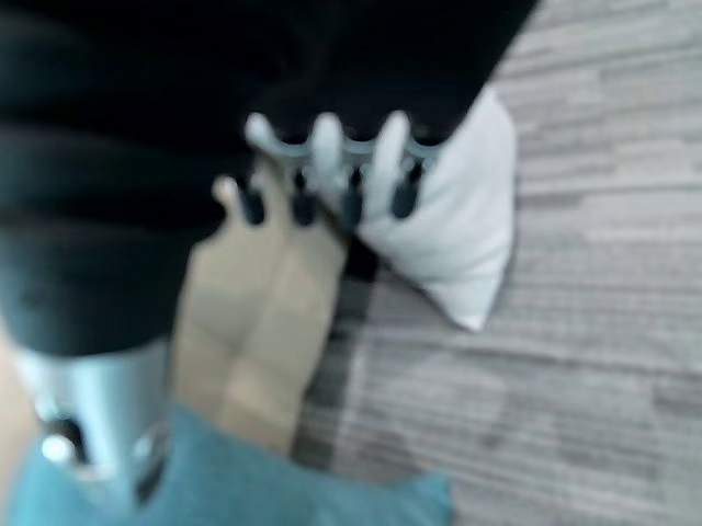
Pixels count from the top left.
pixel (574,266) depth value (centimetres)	45.9
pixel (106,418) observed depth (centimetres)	9.1
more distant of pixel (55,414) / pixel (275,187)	pixel (275,187)
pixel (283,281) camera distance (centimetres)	38.1
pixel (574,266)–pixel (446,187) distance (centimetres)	23.5
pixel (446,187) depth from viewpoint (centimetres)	36.2
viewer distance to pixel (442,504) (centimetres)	36.2
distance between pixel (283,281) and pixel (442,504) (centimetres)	28.8
